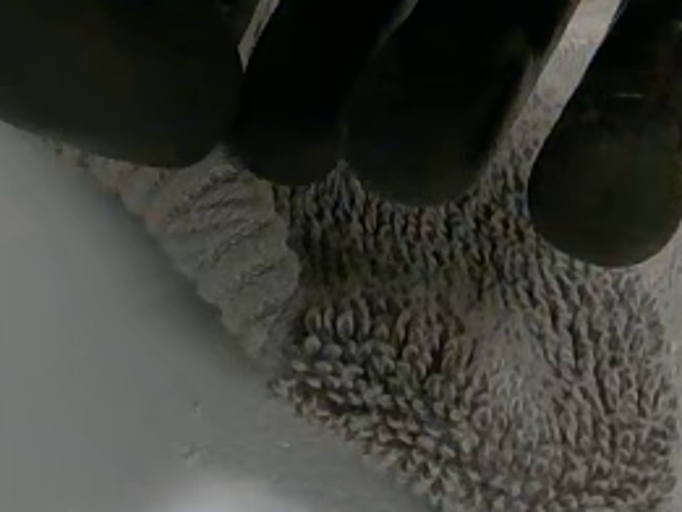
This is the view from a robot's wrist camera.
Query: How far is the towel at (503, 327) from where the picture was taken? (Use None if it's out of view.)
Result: 14.9 cm.
